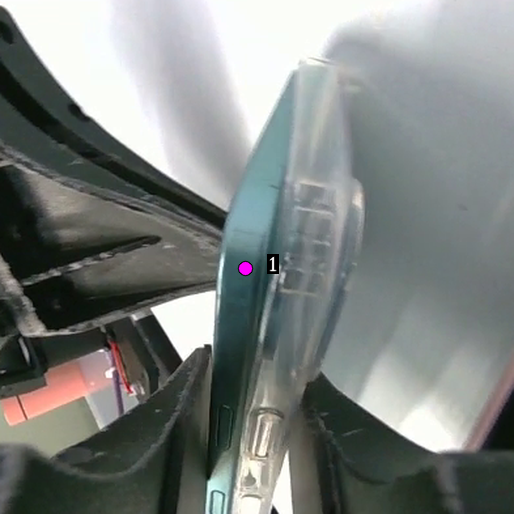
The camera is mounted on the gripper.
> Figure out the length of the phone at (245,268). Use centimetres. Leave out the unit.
10.7
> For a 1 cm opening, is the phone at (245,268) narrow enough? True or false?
False
